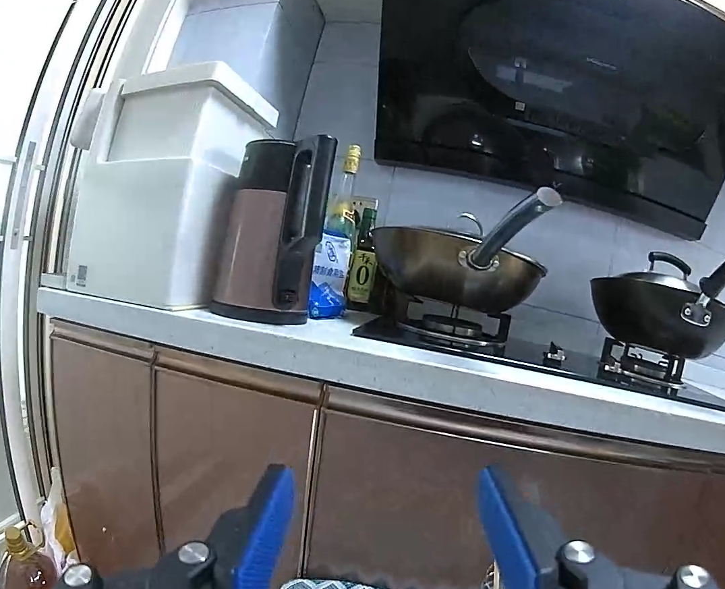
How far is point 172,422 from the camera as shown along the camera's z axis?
1.759ft

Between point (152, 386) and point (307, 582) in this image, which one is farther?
point (152, 386)

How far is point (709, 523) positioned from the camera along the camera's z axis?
0.39 meters

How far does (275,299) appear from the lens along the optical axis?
0.55 metres

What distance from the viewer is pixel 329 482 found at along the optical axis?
0.49 m

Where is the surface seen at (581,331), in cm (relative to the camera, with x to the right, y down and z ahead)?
(56.7, 8.1, 97.0)

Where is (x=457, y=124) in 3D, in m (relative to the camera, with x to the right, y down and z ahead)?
(0.215, -0.408, 0.903)

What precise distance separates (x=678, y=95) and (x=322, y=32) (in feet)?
3.17

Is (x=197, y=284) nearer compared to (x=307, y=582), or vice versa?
(x=307, y=582)

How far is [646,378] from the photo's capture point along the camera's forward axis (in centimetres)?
62.6

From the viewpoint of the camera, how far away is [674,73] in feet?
1.92

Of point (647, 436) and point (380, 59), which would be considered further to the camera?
point (380, 59)

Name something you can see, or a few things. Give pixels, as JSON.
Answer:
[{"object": "oil bottle", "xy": [25, 574]}]

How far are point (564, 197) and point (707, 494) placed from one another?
76.8cm

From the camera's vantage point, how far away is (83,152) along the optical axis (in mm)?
763

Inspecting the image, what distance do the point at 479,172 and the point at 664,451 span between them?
765 millimetres

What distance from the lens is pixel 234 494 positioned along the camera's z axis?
1.710ft

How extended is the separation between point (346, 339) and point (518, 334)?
0.63 m
